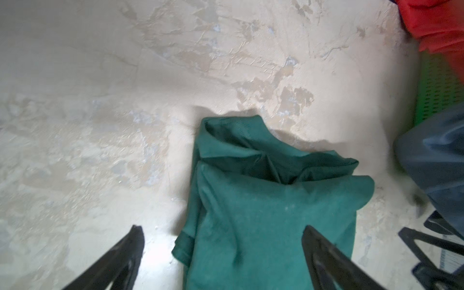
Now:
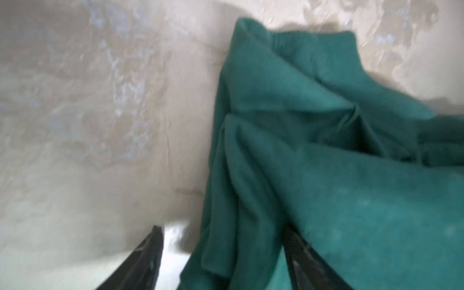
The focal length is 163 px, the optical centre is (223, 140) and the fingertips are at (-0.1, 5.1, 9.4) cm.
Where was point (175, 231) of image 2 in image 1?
[171, 222]
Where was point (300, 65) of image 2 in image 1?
[235, 133]
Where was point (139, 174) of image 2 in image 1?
[153, 191]
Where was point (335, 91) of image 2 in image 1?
[249, 147]
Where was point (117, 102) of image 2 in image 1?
[144, 156]
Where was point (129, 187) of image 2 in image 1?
[148, 198]
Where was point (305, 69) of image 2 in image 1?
[237, 135]
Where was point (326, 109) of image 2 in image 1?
[245, 156]
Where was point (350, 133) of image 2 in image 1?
[263, 164]
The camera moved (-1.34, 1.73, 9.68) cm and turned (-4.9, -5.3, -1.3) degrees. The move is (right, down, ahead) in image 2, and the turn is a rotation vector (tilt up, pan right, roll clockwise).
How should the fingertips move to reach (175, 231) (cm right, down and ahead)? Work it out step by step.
In image 1: (171, 222)
Lens distortion: small, but non-square pixels can throw off triangulation
Depth ≈ 10.0 cm
Right of the camera ≈ -3.0 cm
Down from the camera ≈ 5.3 cm
Offset = (right, down, depth) − fingertips = (-3.0, 5.3, 10.0) − (-0.1, 5.1, 9.4) = (-2.9, 0.2, 0.6) cm
If I closed now, would that point be between the fingertips? maybe
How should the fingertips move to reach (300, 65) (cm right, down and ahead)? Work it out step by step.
In image 1: (235, 133)
Lens distortion: small
Corrected for the turn = (235, 133) rotated by (4.9, 5.3, 1.3) degrees = (251, 119)
Shift in y = 119 − 65 = 54 px
Pixels from centre = 119 − 140 = -21 px
Depth = (focal length × move down − pixels from centre × move ahead) ÷ shift = (163 × 1.73 − (-21) × 9.68) ÷ 54 = (281.99 − (-203.28)) ÷ 54 = 485.27 ÷ 54 = 9.0 cm
Right of the camera ≈ 4.3 cm
Down from the camera ≈ -3.9 cm
Offset = (right, down, depth) − fingertips = (4.3, -3.9, 9.0) − (-0.1, 5.1, 9.4) = (4.4, -9.0, -0.4) cm
If I closed now, would that point be between the fingertips? no
